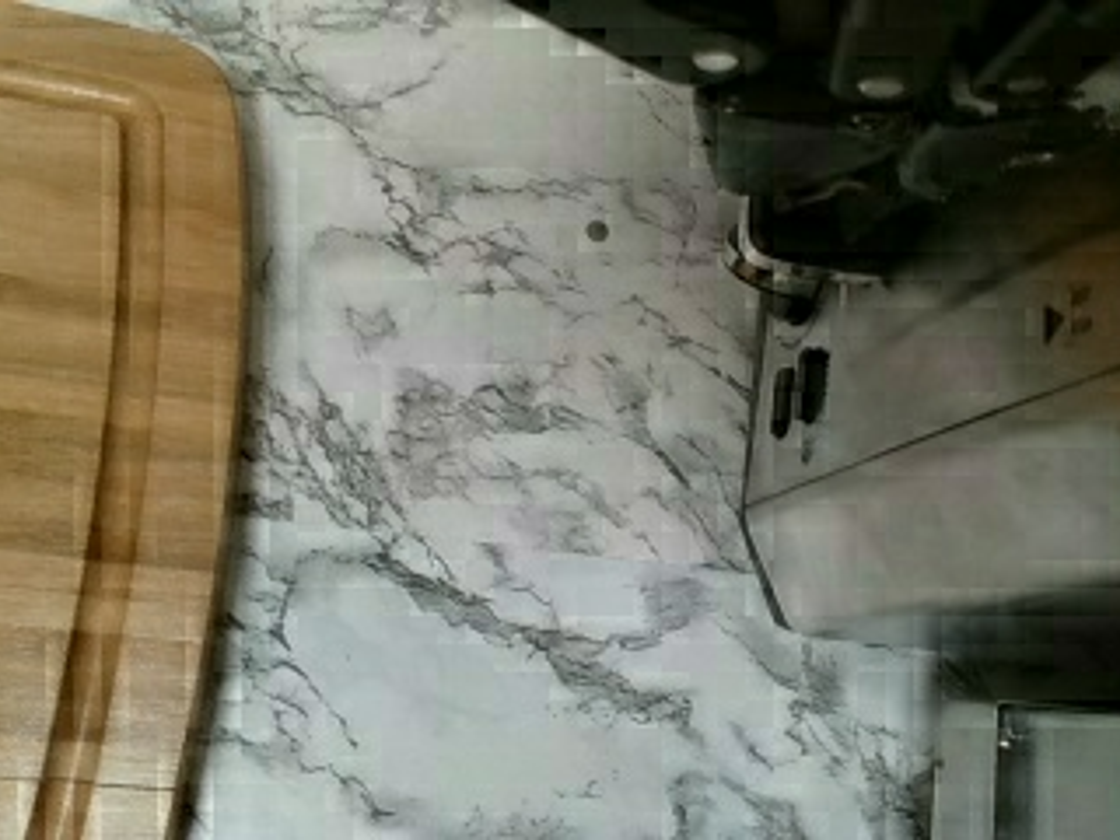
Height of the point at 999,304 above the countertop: 5.1 inches
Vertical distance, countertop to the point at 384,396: 0.0 inches
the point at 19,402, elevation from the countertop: 0.7 inches
